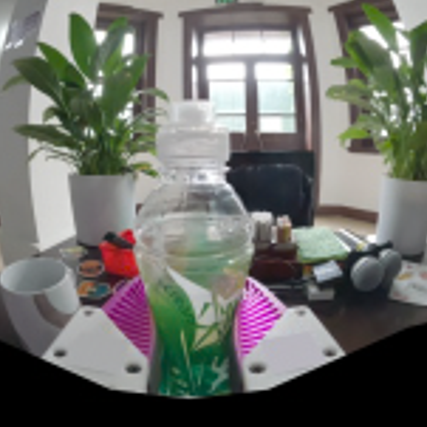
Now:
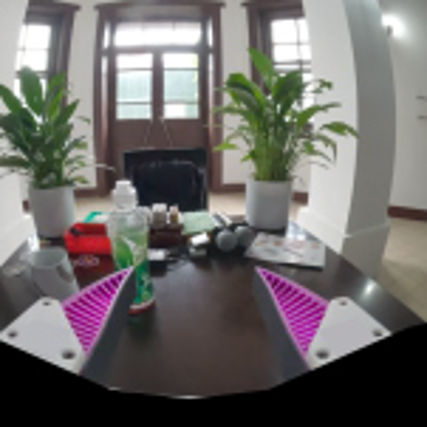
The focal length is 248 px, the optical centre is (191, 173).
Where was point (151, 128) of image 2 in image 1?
[246, 143]
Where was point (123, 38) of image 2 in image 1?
[212, 48]
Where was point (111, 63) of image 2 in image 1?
[201, 74]
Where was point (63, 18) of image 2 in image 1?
[146, 26]
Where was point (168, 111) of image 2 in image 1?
[264, 125]
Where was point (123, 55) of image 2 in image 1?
[213, 65]
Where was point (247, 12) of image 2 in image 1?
[335, 18]
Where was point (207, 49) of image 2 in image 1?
[301, 58]
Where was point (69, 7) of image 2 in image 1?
[151, 14]
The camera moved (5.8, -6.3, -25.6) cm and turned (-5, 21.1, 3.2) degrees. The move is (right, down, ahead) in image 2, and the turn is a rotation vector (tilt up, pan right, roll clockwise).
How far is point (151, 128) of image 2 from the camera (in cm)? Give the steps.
In image 1: (246, 143)
Lens distortion: small
Corrected for the turn = (246, 143) rotated by (5, -21.1, -3.2) degrees = (151, 121)
Parallax in y = 121 - 128 = -7 px, too small to triangulate
Estimated depth ≈ 374.7 cm
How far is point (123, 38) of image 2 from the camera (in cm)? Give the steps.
In image 1: (212, 48)
Lens distortion: too large to triangulate
Estimated depth ≈ 341.3 cm
